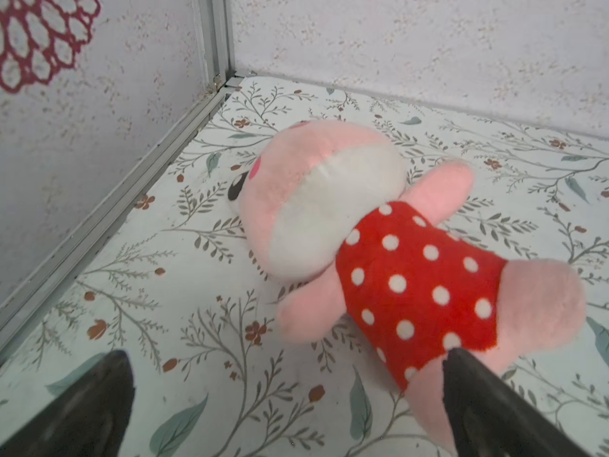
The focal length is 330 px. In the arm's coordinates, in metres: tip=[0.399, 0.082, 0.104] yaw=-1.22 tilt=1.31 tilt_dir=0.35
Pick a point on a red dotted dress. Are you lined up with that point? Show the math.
Red dotted dress: at (419, 279)
Going straight down, the gripper lands at: (287, 455)
Offset right in the picture ≈ 0.063 m
Offset up in the picture ≈ 0.051 m
Picture right, in the arm's axes = (cos(yaw), sin(yaw)) = (cos(-1.22), sin(-1.22)) = (0.344, -0.939)
Picture up, in the arm's axes = (-sin(yaw), cos(yaw)) = (0.939, 0.344)
Move = offset right × picture right + offset up × picture up = 0.063 × (0.344, -0.939) + 0.051 × (0.939, 0.344) = (0.070, -0.042) m
Target = tip + move = (0.399, 0.082) + (0.070, -0.042) = (0.469, 0.040) m
Distance to move = √(0.070² + (-0.042)²) = 0.082 m
Lined up (within 0.02 m)? 0.082 ≥ 0.02, so no
